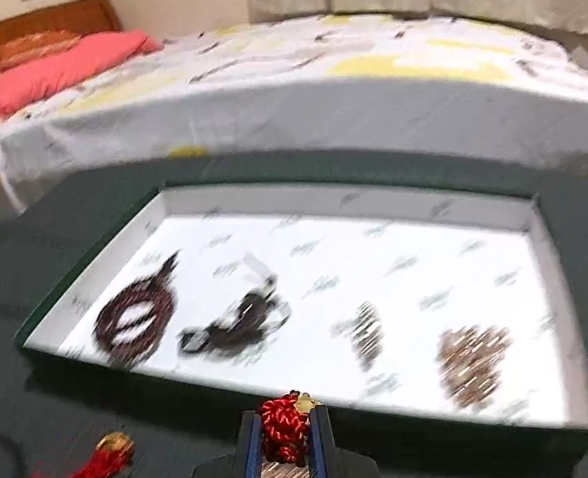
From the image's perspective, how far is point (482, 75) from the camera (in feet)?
1.665

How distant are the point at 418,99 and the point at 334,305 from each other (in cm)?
34.5

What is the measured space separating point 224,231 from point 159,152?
34.4 centimetres

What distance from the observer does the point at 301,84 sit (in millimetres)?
553

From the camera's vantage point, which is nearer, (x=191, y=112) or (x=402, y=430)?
(x=402, y=430)

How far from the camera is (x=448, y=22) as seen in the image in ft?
4.868

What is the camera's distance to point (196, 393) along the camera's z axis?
7.46 inches

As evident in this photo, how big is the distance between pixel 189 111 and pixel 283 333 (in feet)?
1.523

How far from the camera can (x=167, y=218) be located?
0.402 m

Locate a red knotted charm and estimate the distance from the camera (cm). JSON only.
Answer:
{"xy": [283, 425], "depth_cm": 11.1}

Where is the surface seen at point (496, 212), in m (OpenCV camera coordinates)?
(0.158, -0.026, 0.314)

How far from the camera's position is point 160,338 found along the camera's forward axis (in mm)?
262

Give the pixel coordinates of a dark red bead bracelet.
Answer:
(132,320)

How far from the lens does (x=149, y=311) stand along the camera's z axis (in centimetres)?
28.0

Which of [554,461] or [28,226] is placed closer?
[554,461]

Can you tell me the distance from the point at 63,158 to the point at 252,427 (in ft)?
2.529

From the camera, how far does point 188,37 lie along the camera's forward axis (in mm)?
1949

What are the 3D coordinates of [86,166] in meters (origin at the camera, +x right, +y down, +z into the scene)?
(-0.364, -0.142, 0.699)

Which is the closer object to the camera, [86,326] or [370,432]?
[370,432]
